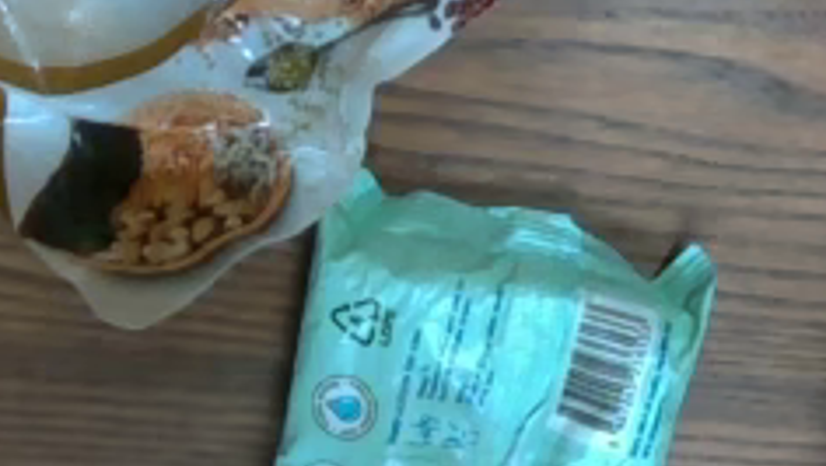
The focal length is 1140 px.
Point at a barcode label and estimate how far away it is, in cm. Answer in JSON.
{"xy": [614, 345], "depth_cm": 21.8}
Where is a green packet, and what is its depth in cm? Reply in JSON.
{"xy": [498, 352], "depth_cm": 21.7}
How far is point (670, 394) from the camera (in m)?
0.220
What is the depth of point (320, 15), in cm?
18.6
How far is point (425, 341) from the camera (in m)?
0.215
